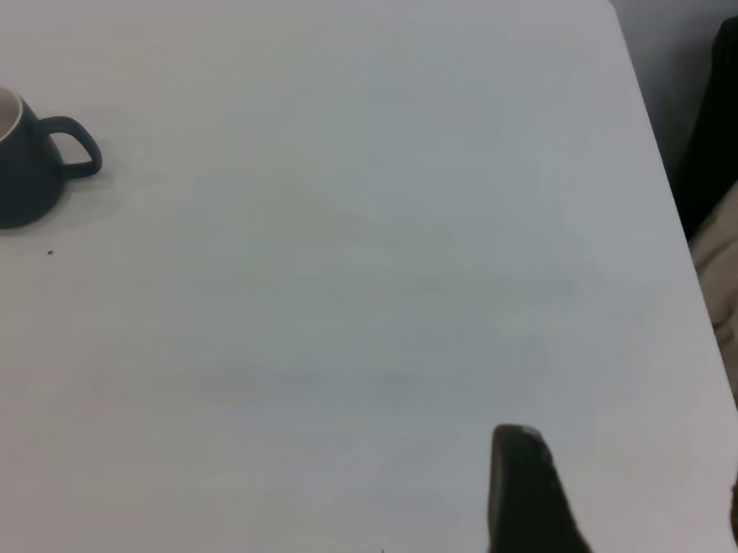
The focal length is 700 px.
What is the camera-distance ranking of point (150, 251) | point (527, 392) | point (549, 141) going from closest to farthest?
1. point (527, 392)
2. point (150, 251)
3. point (549, 141)

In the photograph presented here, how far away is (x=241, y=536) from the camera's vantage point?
451mm

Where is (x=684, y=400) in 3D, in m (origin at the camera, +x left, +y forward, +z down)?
(-0.228, 0.502, 0.084)

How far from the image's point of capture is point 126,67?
2.179 ft

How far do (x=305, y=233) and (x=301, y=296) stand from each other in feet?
0.195

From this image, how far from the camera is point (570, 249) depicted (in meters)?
0.567

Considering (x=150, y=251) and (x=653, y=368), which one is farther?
(x=150, y=251)

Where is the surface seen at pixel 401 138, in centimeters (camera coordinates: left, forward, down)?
(-3.5, 62.4, -12.8)

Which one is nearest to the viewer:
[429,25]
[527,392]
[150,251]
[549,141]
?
[527,392]

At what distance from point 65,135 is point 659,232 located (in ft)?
1.675

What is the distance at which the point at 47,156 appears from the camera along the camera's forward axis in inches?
21.90

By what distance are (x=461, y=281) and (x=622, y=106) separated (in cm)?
24.7

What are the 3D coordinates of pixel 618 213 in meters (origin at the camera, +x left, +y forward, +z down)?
(-0.212, 0.585, -0.057)

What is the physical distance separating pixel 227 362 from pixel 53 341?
5.11 inches

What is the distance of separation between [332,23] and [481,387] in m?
0.402

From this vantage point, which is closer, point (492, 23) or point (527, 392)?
point (527, 392)

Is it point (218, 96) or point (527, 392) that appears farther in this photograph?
point (218, 96)

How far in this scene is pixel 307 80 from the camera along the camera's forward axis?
65.9 cm

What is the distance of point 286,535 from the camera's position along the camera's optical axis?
1.483ft

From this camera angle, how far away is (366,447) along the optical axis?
48.2cm

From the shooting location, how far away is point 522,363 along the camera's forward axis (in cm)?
51.5

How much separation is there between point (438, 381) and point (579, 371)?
10.3 centimetres

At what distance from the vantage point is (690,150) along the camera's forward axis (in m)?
0.948
